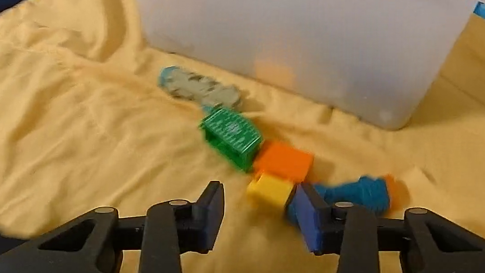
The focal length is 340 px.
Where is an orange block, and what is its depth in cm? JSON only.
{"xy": [276, 158], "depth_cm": 18.9}
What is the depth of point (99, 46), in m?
0.266
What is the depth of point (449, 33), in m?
0.166
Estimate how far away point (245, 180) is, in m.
0.194
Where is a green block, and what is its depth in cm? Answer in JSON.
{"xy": [231, 134], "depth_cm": 19.2}
